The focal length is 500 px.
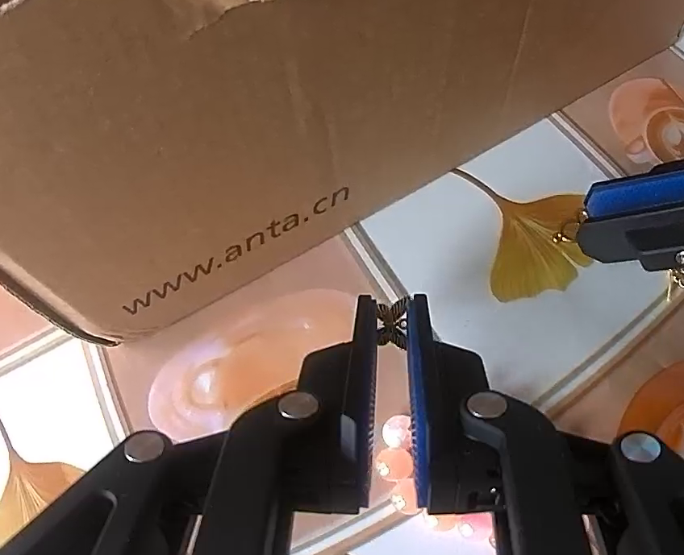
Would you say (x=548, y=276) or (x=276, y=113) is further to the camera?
(x=548, y=276)

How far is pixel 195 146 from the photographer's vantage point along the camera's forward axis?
3.95 inches

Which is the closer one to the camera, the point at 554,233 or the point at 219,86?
the point at 219,86

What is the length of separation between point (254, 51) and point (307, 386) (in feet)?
0.21

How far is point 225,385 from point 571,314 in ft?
0.36

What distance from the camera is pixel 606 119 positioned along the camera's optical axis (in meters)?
0.18

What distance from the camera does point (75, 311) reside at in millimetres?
125

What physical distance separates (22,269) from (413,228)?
4.72 inches

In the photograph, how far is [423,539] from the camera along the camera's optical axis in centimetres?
12.2

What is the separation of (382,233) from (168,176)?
81mm

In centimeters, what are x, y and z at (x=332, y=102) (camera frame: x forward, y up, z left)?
(11.1, 4.1, 0.3)

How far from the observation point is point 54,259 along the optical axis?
0.345ft

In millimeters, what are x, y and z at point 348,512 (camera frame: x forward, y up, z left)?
(77, -40, 0)

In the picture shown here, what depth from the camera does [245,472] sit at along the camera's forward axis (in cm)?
7.0

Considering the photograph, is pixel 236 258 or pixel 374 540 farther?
pixel 236 258

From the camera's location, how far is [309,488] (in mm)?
76

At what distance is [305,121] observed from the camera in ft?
0.37
